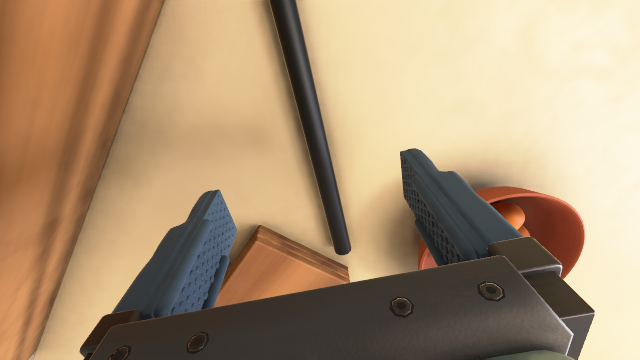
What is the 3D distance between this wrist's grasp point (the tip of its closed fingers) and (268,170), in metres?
0.09

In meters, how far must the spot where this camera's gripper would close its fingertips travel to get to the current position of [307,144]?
0.07

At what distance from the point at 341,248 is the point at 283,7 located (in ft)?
0.61

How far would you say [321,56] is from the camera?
193mm

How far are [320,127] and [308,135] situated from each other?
0.034 feet

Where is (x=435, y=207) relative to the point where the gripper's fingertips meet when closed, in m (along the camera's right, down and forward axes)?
(0.044, 0.003, -0.054)

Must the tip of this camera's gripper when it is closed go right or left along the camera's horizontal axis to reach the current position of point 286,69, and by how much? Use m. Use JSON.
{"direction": "left", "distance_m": 0.020}

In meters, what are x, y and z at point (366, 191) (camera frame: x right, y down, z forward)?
(0.040, 0.010, 0.244)

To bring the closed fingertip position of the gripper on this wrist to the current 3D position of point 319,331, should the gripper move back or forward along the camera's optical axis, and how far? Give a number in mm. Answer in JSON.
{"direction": "back", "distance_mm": 97}

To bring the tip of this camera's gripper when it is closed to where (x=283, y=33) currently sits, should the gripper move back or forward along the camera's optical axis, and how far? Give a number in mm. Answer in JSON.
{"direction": "forward", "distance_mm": 19}

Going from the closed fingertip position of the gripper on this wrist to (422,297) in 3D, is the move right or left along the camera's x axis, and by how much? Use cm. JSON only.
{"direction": "right", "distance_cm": 2.4}

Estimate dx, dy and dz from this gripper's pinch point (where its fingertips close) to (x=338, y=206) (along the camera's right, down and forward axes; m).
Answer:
(0.019, 0.015, 0.080)

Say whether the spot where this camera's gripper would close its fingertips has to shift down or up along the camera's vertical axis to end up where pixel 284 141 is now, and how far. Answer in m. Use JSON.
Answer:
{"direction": "up", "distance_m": 0.037}

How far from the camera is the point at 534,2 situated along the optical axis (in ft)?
0.60

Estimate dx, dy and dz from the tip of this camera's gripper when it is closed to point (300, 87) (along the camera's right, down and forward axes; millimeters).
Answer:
(-9, -68, 33)

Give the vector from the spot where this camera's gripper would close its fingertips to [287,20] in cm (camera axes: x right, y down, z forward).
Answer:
(-1.6, -10.1, 1.5)

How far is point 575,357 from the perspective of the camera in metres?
0.07

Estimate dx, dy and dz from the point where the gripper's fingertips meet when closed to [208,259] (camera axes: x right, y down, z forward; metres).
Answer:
(-0.045, 0.027, -0.031)

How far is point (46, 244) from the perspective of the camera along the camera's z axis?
8.11 inches
